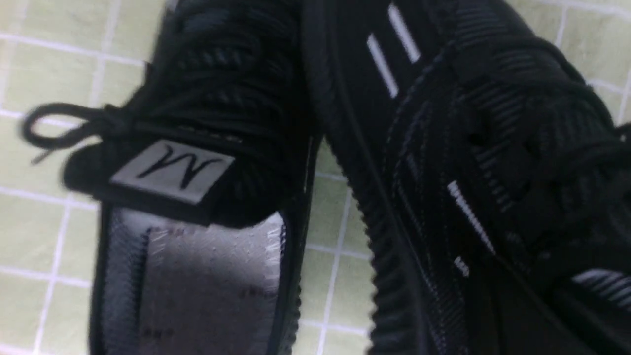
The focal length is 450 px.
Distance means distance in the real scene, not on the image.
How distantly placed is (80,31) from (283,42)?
0.485 feet

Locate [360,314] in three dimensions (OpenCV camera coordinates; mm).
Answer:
(20, 73, 255)

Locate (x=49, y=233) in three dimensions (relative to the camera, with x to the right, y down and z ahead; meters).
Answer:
(-0.155, 0.027, 0.254)

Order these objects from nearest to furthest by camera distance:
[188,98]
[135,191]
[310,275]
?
1. [135,191]
2. [188,98]
3. [310,275]

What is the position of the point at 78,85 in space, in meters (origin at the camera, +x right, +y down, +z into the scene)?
(-0.141, -0.058, 0.257)

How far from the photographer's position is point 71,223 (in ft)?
0.832

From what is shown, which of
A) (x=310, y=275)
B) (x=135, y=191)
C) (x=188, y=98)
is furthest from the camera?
(x=310, y=275)

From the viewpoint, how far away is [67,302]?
0.826 ft

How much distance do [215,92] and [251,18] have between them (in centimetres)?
3.8

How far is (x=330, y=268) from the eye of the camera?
25.6 centimetres

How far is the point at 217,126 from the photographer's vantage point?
0.159 meters

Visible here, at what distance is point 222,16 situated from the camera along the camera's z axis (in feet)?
0.596

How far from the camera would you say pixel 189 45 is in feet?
0.580

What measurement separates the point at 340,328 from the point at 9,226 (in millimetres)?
196

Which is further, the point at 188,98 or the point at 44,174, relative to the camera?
the point at 44,174

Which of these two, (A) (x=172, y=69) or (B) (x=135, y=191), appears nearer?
(B) (x=135, y=191)

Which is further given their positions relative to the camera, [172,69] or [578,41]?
[578,41]

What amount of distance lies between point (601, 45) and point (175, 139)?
254mm

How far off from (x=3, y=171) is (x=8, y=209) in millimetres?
22

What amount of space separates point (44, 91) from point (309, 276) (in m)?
0.185

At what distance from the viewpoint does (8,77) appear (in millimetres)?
258

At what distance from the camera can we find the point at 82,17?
260 mm

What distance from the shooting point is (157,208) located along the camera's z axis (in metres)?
0.128
